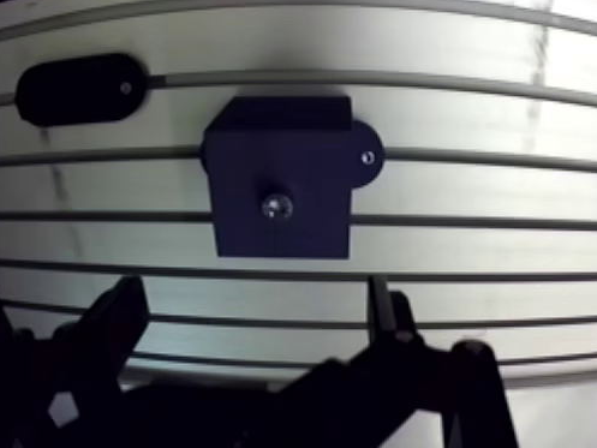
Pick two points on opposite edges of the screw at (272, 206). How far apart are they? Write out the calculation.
Actual span ~ 1.6 cm
Endpoints: (261, 206), (293, 206)
Apparent span = 293 - 261 = 32 px
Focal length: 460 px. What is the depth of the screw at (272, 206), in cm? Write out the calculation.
Distance from the camera = focal length * actual span / apparent span = 460 * 1.6 / 32 = 23.0 cm
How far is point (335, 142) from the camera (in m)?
0.221
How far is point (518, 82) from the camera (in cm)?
27.0
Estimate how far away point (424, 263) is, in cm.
34.3
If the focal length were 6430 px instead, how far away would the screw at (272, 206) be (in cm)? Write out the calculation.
Distance from the camera = focal length * actual span / apparent span = 6430 * 1.6 / 32 = 321.5 cm
